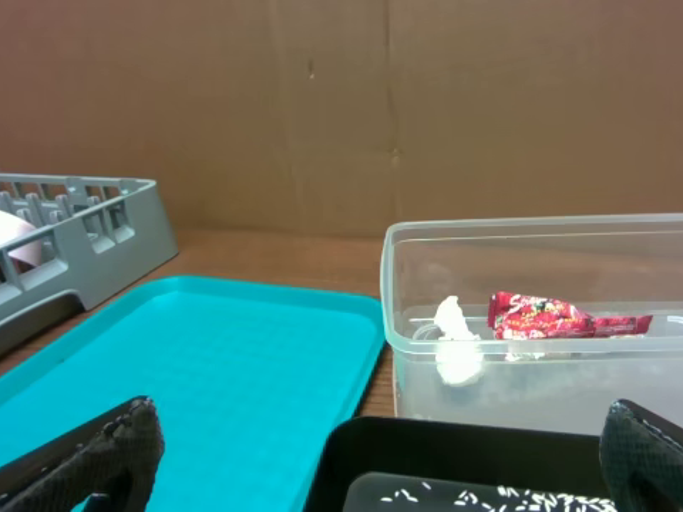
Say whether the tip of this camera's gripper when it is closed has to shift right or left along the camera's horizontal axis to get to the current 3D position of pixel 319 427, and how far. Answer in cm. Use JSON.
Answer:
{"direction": "left", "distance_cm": 2.3}

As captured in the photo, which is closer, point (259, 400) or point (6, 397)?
point (259, 400)

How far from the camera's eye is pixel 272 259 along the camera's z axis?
0.622 metres

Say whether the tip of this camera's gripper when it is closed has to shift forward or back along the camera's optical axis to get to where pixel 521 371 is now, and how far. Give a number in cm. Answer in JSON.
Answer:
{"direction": "forward", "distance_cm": 16.0}

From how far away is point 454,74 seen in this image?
1.740ft

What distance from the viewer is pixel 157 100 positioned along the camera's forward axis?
2.233 ft

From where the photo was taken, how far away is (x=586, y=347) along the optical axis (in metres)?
0.244

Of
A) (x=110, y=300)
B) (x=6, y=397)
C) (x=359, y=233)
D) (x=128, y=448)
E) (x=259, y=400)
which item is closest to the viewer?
(x=128, y=448)

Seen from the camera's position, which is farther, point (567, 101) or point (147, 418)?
point (567, 101)

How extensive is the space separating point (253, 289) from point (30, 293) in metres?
0.215

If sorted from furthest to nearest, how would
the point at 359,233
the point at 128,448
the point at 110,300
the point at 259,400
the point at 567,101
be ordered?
the point at 359,233 → the point at 110,300 → the point at 567,101 → the point at 259,400 → the point at 128,448

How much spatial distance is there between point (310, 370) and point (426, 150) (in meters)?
0.323

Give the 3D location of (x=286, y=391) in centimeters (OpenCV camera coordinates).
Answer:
(-4.4, 11.0, 38.1)

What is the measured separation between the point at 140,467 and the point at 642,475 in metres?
0.093

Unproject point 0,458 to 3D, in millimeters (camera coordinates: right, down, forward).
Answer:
(-240, 144, 346)

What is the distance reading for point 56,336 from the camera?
0.491 meters

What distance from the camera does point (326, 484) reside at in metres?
0.270

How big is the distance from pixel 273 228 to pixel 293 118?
0.562 ft

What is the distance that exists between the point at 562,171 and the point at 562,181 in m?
0.012

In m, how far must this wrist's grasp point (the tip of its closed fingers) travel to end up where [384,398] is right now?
0.282

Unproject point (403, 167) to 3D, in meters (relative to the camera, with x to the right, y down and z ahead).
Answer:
(0.082, -0.116, 0.600)

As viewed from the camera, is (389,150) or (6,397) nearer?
(6,397)

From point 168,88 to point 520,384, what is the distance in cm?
61.6

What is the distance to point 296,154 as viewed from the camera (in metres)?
0.643

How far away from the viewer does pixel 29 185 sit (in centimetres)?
73.0

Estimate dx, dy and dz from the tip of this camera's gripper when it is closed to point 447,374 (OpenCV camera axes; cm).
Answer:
(5.4, 3.4, 16.7)

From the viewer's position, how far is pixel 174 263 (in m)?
0.639
